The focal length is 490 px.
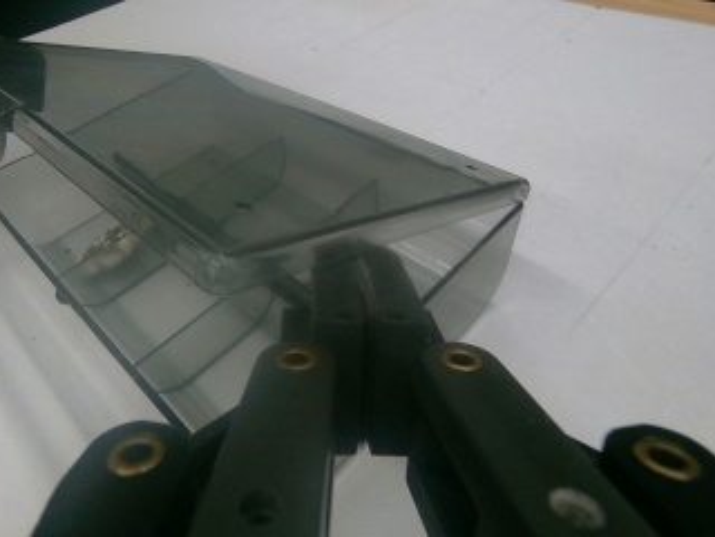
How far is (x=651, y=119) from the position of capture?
27.1 cm

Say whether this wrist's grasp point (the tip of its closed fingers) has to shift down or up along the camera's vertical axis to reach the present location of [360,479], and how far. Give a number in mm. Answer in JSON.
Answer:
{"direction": "down", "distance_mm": 57}

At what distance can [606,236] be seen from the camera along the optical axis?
8.40 inches

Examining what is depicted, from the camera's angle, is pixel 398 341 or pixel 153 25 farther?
pixel 153 25

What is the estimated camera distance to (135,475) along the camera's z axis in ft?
0.175

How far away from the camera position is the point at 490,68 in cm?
32.0

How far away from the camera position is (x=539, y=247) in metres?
0.211

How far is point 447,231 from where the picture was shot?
21.5 cm

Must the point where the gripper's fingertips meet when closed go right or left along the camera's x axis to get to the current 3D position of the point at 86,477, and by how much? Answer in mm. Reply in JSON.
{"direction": "left", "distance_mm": 29}

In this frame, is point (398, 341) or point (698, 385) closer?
point (398, 341)

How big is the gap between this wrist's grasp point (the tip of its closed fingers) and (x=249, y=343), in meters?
0.081

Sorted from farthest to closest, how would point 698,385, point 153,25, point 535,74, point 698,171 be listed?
point 153,25 > point 535,74 > point 698,171 > point 698,385

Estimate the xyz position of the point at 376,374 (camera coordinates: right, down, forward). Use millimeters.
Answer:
(3, 17, 78)

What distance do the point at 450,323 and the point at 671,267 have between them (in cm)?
10.0

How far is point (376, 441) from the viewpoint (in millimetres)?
78

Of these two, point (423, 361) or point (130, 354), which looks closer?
point (423, 361)

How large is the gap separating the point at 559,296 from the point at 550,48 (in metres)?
0.219

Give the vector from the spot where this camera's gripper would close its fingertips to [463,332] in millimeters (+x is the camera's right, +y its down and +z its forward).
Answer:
(40, 17, 68)

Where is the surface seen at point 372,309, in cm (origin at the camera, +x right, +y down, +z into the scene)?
(0.2, 0.7, 8.3)

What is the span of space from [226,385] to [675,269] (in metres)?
0.178

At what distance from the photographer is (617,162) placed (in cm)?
24.8

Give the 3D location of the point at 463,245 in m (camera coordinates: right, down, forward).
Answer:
(0.044, -0.010, 0.210)

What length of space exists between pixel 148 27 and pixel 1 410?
35.7cm

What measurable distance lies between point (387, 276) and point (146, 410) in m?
0.114

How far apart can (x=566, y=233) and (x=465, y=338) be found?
7.3 centimetres

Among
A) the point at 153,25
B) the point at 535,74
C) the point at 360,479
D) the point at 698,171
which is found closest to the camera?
the point at 360,479

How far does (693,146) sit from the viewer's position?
0.253 meters
